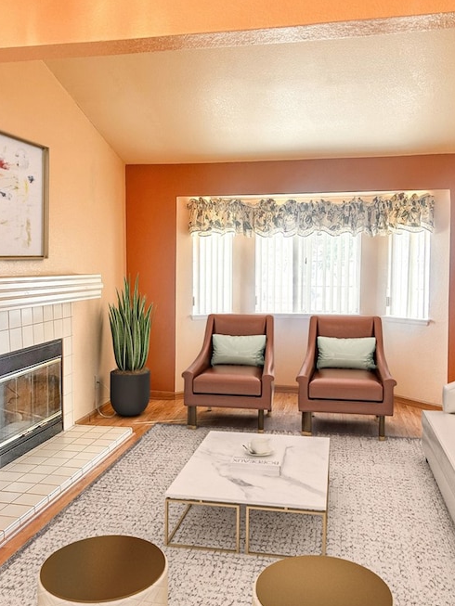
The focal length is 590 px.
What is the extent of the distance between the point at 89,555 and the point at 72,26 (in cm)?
185

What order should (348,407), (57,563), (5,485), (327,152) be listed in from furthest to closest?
1. (327,152)
2. (348,407)
3. (5,485)
4. (57,563)

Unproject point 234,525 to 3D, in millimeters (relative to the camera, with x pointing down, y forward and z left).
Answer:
(1228, 3227, -37)

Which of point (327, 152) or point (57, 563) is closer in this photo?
point (57, 563)

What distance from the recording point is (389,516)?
11.0 feet

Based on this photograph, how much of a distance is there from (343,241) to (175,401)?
2.55 m

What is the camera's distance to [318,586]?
73.2 inches

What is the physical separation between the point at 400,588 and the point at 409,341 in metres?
3.68

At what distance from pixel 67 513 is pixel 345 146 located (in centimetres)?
400

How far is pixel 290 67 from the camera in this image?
14.2 feet

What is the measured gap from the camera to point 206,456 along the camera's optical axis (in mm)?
3454

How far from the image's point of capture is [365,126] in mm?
5108

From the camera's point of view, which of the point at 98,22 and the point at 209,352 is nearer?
the point at 98,22

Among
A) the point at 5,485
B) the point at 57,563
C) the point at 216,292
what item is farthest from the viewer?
the point at 216,292

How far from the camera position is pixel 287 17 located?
1.88 m

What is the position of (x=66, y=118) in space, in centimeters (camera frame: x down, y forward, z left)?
(-149, 469, 130)

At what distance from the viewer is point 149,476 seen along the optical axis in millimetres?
3912

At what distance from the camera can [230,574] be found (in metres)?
2.71

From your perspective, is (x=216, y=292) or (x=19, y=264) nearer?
(x=19, y=264)

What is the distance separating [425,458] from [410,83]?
9.20 ft

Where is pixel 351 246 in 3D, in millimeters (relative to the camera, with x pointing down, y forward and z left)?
(-630, 6545, -1375)

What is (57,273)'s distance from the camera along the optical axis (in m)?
4.60

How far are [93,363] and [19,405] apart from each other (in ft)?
4.32
